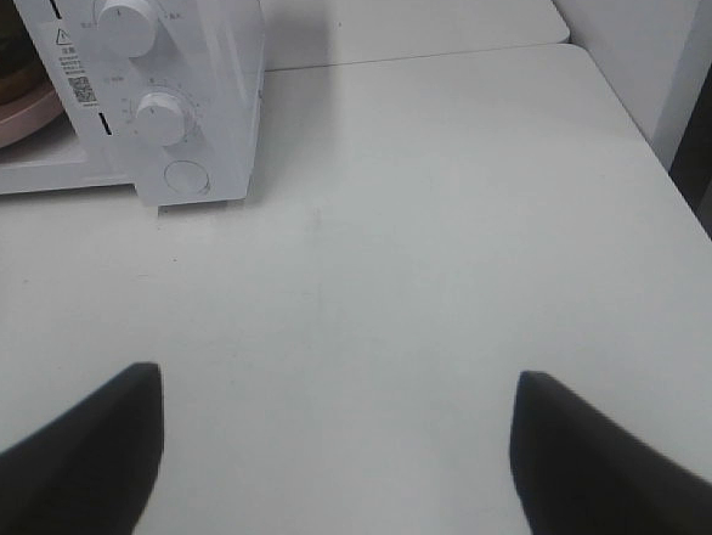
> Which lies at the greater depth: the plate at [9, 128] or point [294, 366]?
plate at [9, 128]
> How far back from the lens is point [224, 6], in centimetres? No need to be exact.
46
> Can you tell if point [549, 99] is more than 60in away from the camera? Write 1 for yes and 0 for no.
0
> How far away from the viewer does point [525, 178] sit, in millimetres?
540
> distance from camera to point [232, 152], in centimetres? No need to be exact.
48
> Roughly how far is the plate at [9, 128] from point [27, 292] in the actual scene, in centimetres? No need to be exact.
14
